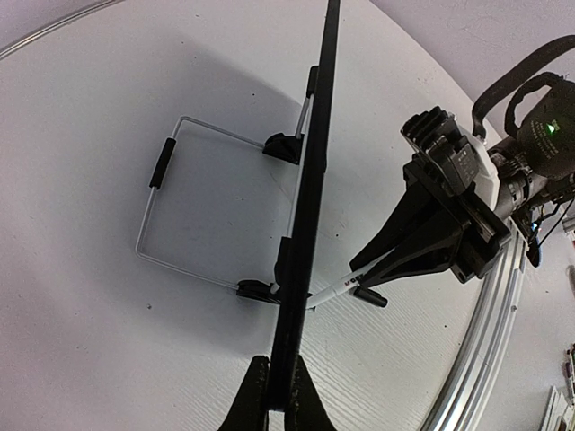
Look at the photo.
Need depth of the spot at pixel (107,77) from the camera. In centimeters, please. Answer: 30.0 cm.
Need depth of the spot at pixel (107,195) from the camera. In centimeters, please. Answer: 25.8 cm.
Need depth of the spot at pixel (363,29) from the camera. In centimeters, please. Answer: 53.5 cm.
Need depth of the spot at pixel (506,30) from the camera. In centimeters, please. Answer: 47.1 cm.
